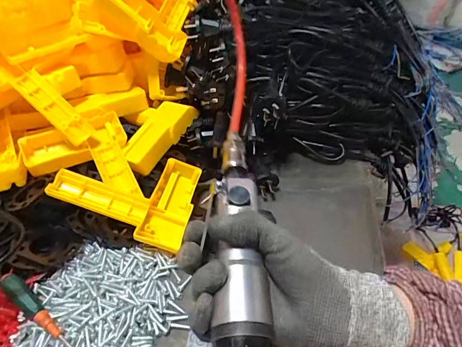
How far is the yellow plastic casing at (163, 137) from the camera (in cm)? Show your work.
Opposite edges: (186, 105), (134, 171)
Real size ≈ 11.1 cm
Apparent size = √((186 - 134)² + (171 - 105)²) = 84 px
Focal length ≈ 340 px
Distance = focal length × real size / apparent size = 340 × 11.1 / 84 = 44.9 cm
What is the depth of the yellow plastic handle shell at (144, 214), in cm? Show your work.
Opposite edges: (59, 171), (190, 216)
Real size ≈ 15.8 cm
Apparent size = √((190 - 59)² + (216 - 171)²) = 139 px
Distance = focal length × real size / apparent size = 340 × 15.8 / 139 = 38.6 cm
